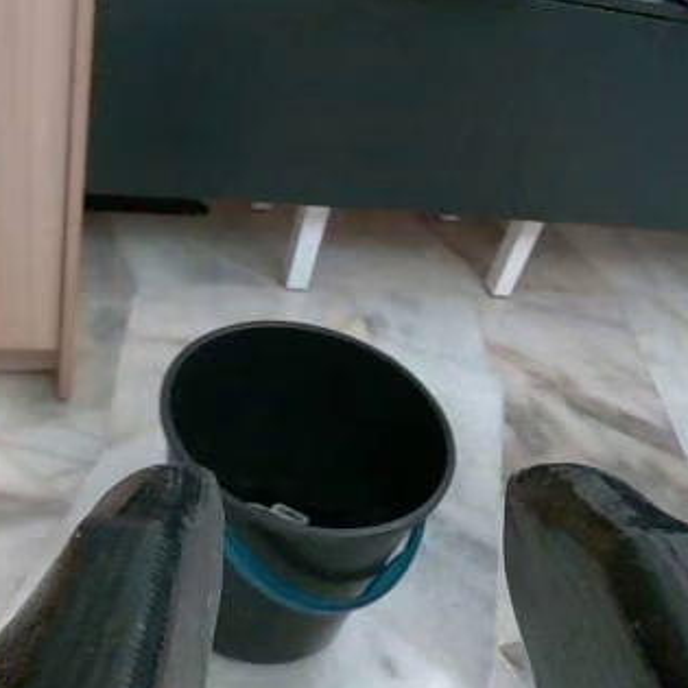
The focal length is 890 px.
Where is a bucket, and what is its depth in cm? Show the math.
Position in the image: (289, 398)
Opposite edges: (281, 323), (350, 612)
Span in pixels = √((350 − 281)² + (612 − 323)²) = 297 px
Physical span ≈ 29.9 cm
Depth = focal length × physical span ÷ span in pixels = 890 × 29.9 ÷ 297 = 89.6 cm
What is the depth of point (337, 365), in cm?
93.4
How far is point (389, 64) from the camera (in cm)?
107.5
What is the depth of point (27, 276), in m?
0.983
